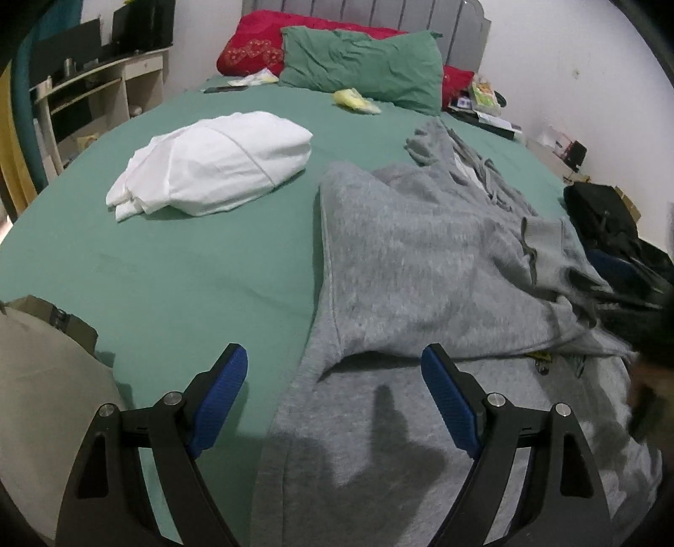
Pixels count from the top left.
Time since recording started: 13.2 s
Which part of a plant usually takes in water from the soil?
The roots usually take in water from the soil.
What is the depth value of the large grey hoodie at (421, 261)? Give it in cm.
17
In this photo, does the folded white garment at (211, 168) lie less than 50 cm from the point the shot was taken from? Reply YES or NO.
YES.
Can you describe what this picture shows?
A gripper with two blue-padded fingers is over a bed in a bedroom, where a grey garment and a bundled white cloth lie on a green sheet in front of red and green pillows.
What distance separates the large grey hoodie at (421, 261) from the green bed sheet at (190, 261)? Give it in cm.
19
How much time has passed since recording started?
13.2 seconds have passed since recording started.
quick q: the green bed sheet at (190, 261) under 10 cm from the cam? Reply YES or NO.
NO.
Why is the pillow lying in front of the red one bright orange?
The pillow in front of the red one is green, not orange.
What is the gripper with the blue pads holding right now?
It doesn't appear to be holding anything, as its fingers are open with nothing gripped between them.
